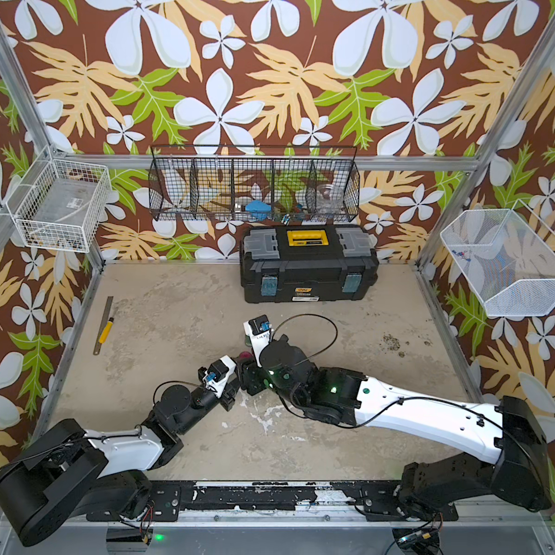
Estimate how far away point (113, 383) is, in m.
0.940
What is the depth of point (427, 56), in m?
0.770
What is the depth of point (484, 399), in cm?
96.2
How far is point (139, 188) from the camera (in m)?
1.031
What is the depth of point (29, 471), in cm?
44.2
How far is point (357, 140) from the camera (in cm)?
91.9
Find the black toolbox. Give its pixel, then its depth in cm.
(278, 263), 98.6 cm
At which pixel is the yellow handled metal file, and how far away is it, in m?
(108, 323), 1.056 m
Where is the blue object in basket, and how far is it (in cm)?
(260, 210), 95.9 cm
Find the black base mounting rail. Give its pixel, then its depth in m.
(379, 501), 0.761 m
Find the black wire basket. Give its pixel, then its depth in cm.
(235, 183), 98.8 cm
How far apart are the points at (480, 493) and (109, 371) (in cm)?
87.2
